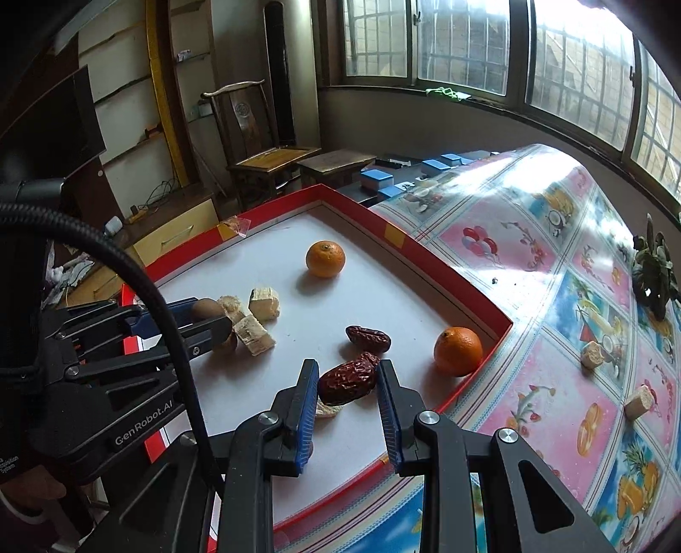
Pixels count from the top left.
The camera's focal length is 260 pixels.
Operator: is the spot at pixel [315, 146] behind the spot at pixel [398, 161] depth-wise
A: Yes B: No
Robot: A
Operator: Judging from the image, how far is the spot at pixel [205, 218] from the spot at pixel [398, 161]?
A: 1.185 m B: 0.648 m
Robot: A
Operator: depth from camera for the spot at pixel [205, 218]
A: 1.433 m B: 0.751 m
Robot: A
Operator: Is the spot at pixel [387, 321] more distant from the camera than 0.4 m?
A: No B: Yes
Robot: A
